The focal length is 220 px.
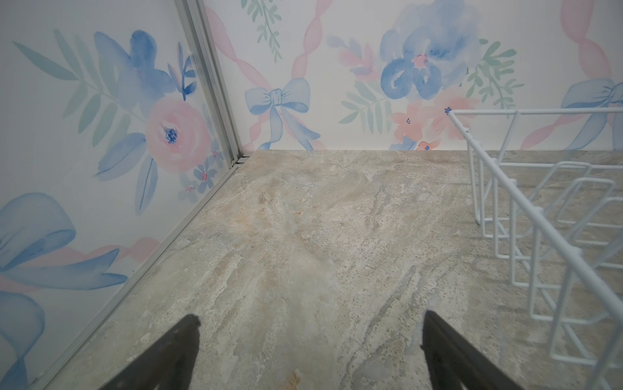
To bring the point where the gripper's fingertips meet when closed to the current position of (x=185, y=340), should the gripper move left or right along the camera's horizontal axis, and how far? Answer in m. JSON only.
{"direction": "left", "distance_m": 0.045}

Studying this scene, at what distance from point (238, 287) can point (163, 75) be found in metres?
0.345

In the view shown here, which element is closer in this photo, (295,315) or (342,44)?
(295,315)

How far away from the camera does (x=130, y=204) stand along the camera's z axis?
1.021ft

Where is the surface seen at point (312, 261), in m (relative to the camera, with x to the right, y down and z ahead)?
(0.007, 0.064, 0.243)

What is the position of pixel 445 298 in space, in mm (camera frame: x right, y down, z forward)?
(127, 83, 197)

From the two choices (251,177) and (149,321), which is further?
(251,177)

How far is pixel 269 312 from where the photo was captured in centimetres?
20.4

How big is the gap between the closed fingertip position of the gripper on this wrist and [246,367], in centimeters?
11.5

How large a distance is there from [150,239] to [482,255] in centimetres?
44.5

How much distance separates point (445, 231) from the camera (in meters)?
0.257

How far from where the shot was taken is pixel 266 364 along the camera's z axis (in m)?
0.171

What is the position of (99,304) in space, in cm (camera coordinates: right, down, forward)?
(-26.3, 12.3, 27.6)

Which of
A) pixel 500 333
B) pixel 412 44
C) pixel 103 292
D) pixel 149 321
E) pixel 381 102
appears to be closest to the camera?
pixel 500 333

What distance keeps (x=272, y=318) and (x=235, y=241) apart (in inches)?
4.41

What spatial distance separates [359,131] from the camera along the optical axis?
457mm

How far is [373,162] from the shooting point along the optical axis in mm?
398

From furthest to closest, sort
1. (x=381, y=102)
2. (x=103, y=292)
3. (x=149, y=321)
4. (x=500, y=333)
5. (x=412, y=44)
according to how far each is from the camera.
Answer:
(x=381, y=102) > (x=412, y=44) > (x=103, y=292) > (x=149, y=321) > (x=500, y=333)

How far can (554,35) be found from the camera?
325 millimetres

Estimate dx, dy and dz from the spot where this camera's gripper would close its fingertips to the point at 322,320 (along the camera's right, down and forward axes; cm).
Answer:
(1.5, 4.9, 9.9)

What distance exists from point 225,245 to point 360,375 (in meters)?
0.195

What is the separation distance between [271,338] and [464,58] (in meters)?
0.472

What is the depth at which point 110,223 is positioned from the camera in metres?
0.286

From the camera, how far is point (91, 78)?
26.1 centimetres

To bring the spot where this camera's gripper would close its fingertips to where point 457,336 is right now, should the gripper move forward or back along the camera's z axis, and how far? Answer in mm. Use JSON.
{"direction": "back", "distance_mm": 18}

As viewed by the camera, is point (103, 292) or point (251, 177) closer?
point (103, 292)

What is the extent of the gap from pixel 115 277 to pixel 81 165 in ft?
0.461
